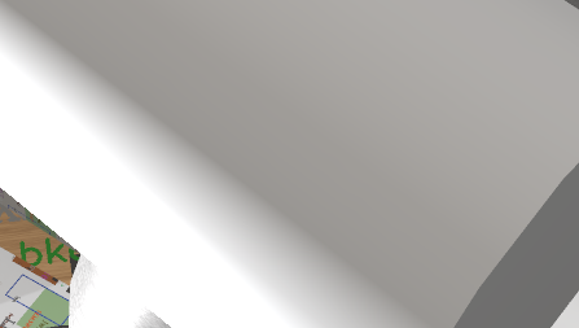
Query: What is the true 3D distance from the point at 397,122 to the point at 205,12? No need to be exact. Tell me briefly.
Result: approx 4cm
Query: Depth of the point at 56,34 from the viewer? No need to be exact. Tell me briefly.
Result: Somewhere near 26cm.
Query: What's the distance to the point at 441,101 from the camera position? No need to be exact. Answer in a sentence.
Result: I'd estimate 23cm.
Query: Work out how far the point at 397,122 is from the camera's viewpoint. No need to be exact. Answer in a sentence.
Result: The depth is 23cm.
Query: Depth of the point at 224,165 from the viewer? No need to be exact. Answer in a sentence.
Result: It's about 24cm away.
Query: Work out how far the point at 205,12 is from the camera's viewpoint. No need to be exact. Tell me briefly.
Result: Somewhere near 25cm.
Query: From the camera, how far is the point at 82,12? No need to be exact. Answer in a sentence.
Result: That's 25cm.
